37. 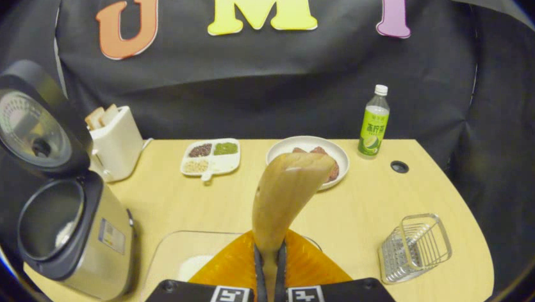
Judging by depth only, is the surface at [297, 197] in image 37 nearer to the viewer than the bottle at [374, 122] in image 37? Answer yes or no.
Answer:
Yes
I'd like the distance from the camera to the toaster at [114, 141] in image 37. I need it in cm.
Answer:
41.4 centimeters
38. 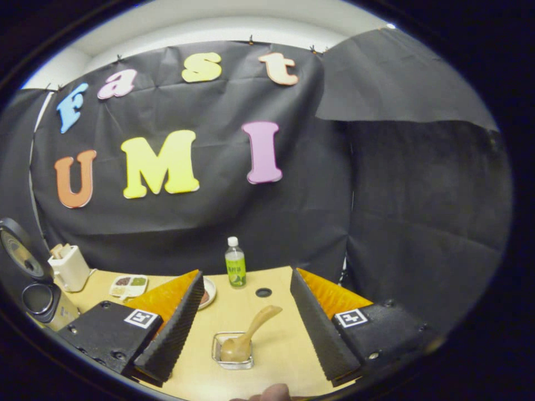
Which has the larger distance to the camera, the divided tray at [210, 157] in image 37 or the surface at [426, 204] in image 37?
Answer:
The divided tray at [210, 157] in image 37
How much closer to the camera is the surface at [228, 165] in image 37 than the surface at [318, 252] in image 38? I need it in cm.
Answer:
38.1 centimeters
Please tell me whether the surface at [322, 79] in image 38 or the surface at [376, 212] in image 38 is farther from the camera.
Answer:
The surface at [322, 79] in image 38
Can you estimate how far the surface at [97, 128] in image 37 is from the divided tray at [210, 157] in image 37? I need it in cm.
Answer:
33.7 centimeters
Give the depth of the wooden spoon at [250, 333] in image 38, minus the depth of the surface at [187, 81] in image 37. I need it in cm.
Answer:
-38.0 centimeters
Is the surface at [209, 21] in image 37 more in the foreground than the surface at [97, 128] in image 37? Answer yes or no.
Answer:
No
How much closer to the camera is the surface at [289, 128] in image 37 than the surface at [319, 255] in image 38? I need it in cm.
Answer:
14.7 centimeters
